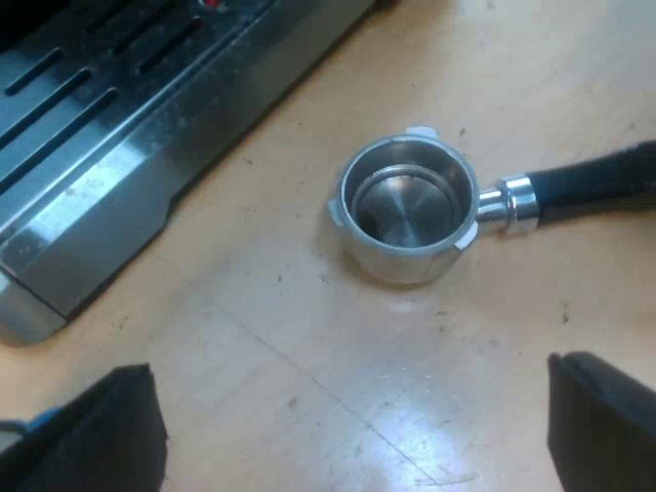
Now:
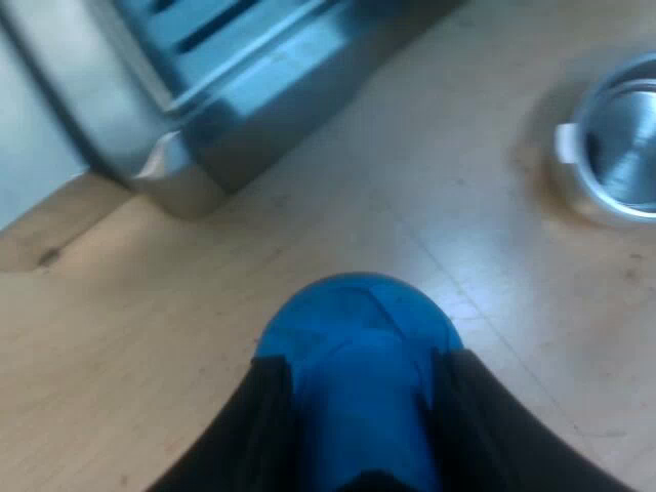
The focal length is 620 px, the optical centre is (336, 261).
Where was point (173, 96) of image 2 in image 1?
out of view
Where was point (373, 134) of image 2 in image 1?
[196, 254]
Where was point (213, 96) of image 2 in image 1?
[20, 228]
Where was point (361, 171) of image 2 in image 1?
[189, 286]
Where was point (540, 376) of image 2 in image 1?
[385, 437]
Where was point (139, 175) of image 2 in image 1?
out of view
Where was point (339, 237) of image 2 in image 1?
[177, 347]
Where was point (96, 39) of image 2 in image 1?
out of view
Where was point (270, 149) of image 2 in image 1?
[88, 271]
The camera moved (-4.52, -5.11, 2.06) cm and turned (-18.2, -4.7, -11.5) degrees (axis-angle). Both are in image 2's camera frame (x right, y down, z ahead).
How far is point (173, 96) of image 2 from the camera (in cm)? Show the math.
In image 1: out of view, so can't triangulate
Depth ≈ 19.4 cm
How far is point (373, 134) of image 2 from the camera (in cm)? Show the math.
In image 1: (196, 254)
Lens distortion: small
With the camera's turn undone = (196, 254) rotated by (18.2, 4.7, 11.5) degrees = (266, 28)
Parallax in x = 266 - 373 = -107 px
Pixels from centre = 266 - 336 = -70 px
Depth = (focal length · move right - pixels from centre · move ahead) / parallax = (620 · (-4.52) - (-70) · 2.06) / (-107) = (-2802.4 - (-144.2)) / (-107) = -2658.2 / (-107) = 24.8 cm
